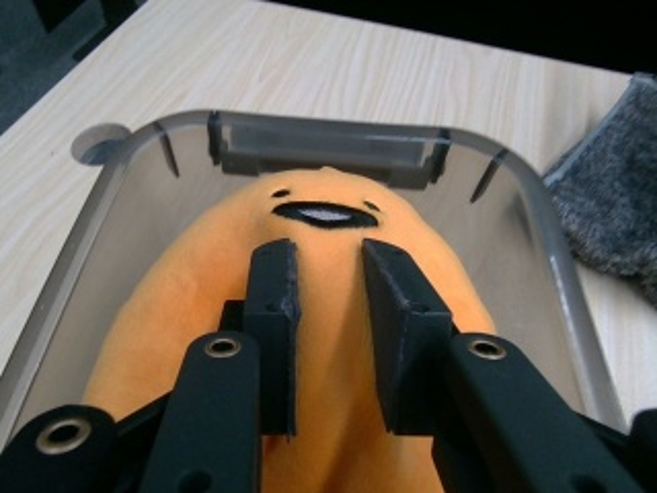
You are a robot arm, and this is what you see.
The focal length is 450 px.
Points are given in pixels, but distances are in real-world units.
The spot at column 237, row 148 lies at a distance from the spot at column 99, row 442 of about 15.1cm.
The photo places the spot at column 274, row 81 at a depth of 40.0cm.
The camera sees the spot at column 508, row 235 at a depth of 17.3cm.
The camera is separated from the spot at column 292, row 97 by 38.8cm.
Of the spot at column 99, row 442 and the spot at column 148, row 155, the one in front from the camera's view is the spot at column 99, row 442.
